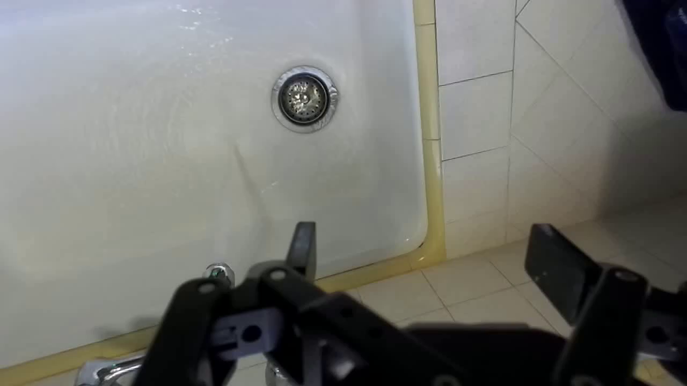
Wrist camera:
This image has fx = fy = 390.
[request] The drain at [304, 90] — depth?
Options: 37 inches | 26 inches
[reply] 26 inches
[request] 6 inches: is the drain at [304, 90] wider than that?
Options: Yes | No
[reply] No
